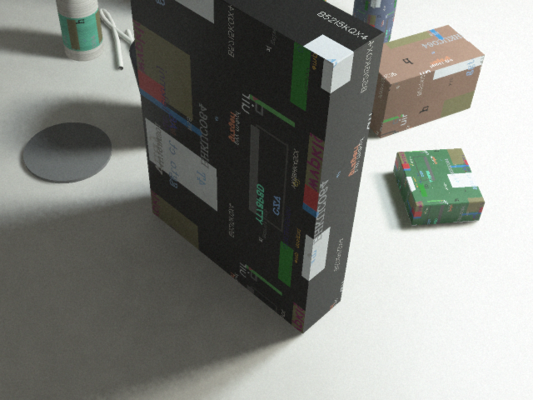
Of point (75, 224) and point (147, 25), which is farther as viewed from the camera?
point (75, 224)

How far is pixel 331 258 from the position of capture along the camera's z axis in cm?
65.1

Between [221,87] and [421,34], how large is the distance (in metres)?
0.386

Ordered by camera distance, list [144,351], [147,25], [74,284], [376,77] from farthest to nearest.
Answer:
1. [74,284]
2. [144,351]
3. [147,25]
4. [376,77]

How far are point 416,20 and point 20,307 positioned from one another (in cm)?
64.5

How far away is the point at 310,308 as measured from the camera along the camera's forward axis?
2.219ft

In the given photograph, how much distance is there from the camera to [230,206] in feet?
2.202

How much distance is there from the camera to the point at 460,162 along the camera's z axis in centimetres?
81.8

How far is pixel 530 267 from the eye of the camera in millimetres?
759

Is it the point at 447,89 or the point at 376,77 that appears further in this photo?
the point at 447,89

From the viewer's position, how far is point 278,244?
64.6cm

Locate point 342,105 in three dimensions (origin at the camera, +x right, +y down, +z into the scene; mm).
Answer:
(51, -63, 523)

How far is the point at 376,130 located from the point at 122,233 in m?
0.309

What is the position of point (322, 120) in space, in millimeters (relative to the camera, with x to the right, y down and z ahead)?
(37, -53, 522)

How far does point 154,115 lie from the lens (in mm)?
685

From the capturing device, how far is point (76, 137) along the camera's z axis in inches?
33.94

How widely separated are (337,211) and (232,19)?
0.560 ft

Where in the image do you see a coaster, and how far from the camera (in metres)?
[67,152], 0.845 metres
